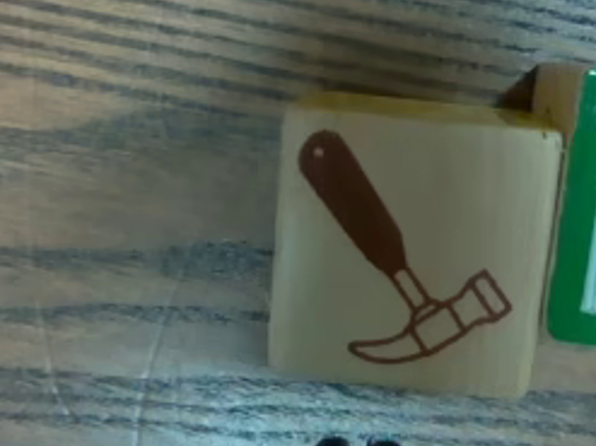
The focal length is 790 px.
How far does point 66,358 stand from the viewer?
12.6 centimetres

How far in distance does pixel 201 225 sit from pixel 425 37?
43mm

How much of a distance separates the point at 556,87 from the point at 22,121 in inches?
3.01

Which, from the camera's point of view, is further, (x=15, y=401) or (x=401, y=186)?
(x=15, y=401)

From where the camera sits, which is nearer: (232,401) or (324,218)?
(324,218)

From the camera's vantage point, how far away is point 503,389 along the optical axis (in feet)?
0.28

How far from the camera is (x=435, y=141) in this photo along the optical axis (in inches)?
3.17

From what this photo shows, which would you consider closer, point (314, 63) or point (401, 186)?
point (401, 186)

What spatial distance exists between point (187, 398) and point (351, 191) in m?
0.06

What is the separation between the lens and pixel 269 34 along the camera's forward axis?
110 mm

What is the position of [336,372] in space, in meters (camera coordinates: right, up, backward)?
(0.004, -0.017, -0.088)

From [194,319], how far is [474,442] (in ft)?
0.15

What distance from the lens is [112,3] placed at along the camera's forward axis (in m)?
0.11

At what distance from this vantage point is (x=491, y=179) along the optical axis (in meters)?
0.08

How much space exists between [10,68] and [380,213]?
6.5cm

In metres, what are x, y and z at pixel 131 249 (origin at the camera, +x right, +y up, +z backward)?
(-0.025, -0.004, -0.120)

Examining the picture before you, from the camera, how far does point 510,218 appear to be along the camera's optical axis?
0.08m

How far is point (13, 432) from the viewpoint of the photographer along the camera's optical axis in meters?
0.13

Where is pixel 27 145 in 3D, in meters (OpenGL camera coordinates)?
(-0.040, 0.012, -0.119)

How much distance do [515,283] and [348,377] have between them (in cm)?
2.1

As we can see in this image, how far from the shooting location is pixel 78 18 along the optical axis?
114 millimetres
